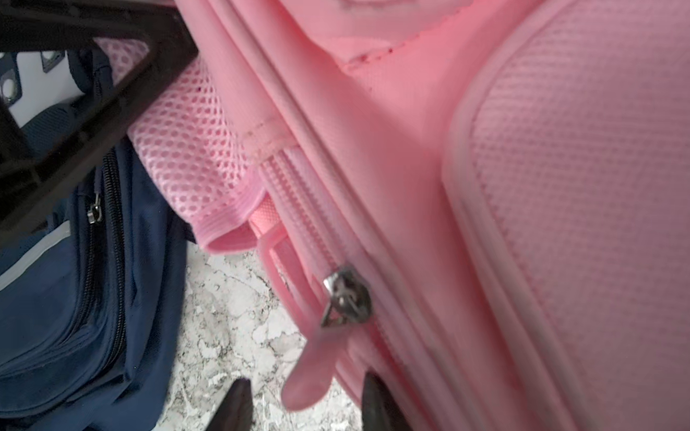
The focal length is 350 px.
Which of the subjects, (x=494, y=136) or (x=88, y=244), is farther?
(x=88, y=244)

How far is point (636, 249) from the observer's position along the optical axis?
86 mm

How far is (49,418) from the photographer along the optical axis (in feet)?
0.686

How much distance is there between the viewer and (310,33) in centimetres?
8.6

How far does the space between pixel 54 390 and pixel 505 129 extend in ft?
0.957

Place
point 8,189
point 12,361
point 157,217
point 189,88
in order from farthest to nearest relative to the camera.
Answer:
point 12,361 > point 157,217 > point 189,88 > point 8,189

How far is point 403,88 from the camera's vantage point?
91 millimetres

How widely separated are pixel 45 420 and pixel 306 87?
0.883 ft

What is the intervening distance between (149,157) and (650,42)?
129 millimetres

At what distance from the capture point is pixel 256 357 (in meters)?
0.203

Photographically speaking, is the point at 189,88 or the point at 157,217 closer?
the point at 189,88

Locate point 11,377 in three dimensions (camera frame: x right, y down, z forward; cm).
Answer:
(-25.6, 11.6, 24.7)

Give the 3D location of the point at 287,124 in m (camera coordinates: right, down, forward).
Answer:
(-0.014, -0.020, 0.083)

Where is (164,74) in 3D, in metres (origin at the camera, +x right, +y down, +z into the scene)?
(-0.059, -0.043, 0.108)

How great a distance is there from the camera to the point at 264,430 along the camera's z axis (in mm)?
200

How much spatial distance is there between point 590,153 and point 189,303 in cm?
22.3

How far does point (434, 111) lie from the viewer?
92 mm

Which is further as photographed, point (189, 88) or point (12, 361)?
point (12, 361)

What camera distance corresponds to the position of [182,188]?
4.19 inches

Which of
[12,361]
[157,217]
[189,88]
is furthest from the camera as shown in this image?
[12,361]

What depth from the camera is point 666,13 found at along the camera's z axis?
77mm

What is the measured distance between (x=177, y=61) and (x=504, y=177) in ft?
0.342

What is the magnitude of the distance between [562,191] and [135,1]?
135mm
